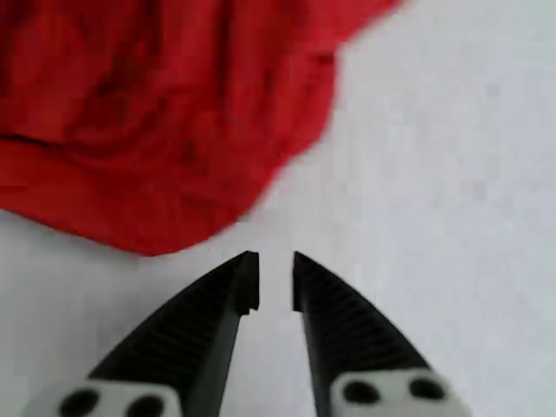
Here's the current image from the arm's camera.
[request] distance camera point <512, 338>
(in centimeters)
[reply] 16.0 centimeters.
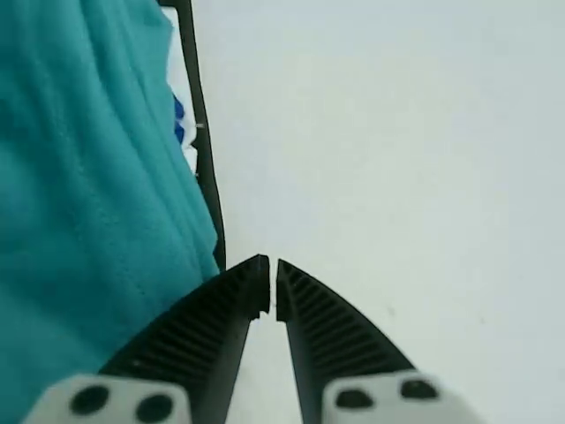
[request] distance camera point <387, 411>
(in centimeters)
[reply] 7.1 centimeters.
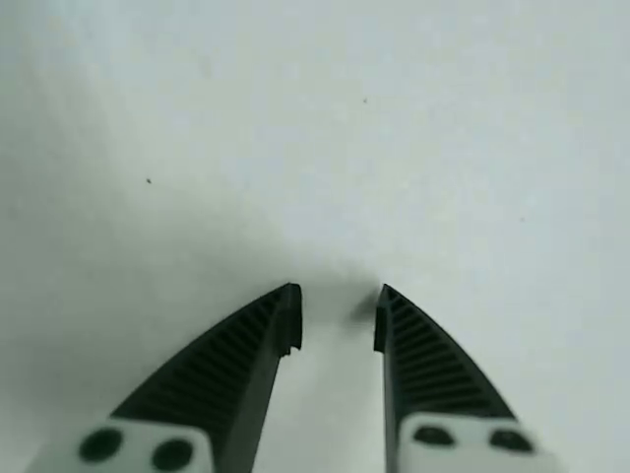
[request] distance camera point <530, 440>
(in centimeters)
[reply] 7.6 centimeters.
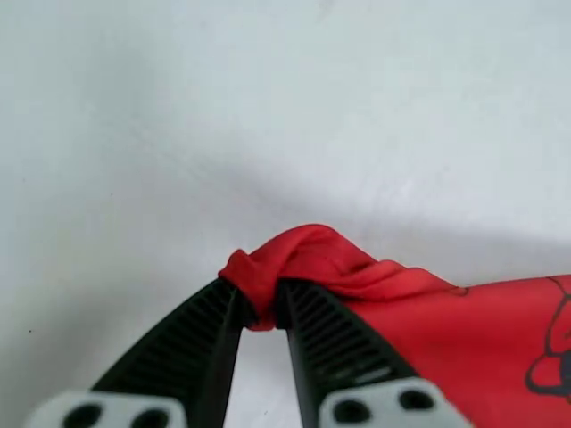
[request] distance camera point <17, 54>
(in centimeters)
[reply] 24.1 centimeters.
